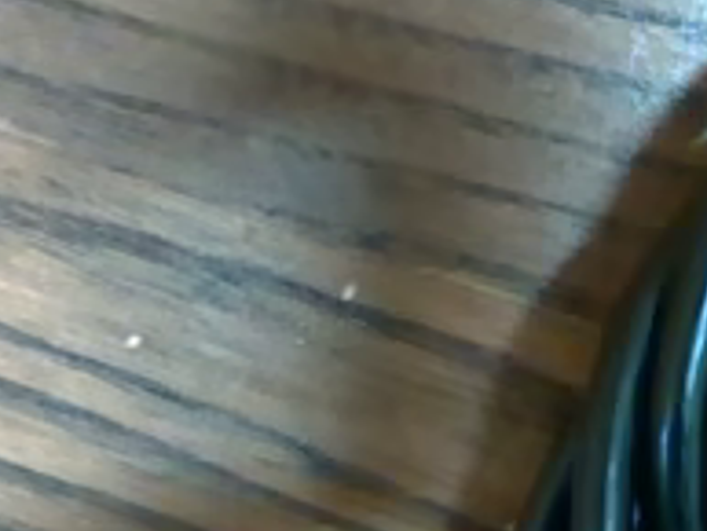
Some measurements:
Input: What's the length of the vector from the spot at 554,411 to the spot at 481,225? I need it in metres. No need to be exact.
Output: 0.02 m
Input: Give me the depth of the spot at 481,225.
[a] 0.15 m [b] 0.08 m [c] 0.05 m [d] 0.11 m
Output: [d]
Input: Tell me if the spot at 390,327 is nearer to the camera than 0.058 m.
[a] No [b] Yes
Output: [a]
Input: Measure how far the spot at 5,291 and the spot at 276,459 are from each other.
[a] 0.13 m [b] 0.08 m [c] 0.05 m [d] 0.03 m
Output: [d]
